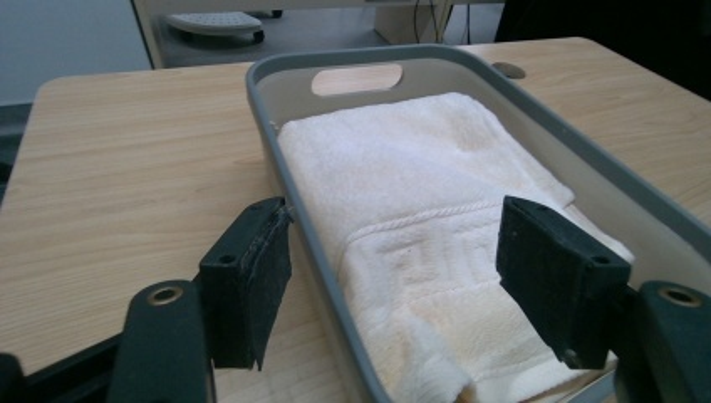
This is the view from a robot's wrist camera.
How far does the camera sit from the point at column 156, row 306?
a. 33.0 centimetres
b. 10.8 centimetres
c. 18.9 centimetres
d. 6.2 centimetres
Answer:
d
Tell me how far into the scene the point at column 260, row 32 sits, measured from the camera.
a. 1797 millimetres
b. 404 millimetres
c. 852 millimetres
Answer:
a
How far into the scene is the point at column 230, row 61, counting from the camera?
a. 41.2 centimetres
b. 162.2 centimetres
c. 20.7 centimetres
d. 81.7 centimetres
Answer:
b
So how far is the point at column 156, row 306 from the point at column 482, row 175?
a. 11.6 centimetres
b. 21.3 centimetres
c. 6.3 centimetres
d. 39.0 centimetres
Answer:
b
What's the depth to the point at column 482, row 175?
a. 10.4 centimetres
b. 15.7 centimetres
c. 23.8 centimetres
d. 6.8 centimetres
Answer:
c
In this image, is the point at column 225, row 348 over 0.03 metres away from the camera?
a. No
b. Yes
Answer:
b
